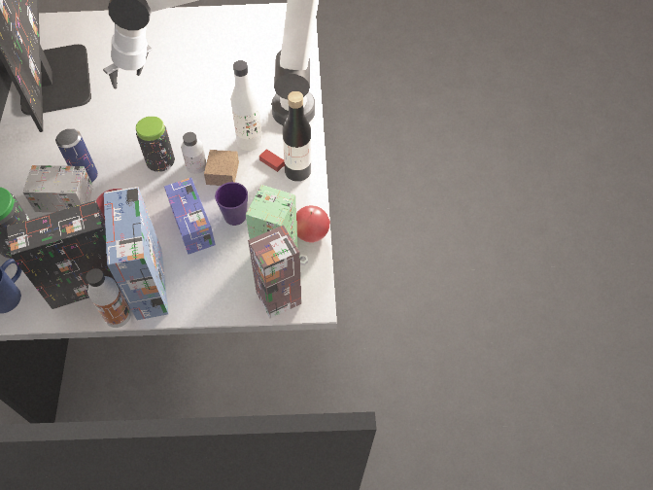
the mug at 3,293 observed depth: 1.21 m
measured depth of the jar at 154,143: 1.36 m
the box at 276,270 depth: 1.12 m
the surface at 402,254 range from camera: 2.11 m
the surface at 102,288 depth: 1.14 m
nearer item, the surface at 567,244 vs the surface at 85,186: The surface at 85,186
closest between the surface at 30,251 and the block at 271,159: The surface at 30,251
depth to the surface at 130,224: 1.11 m
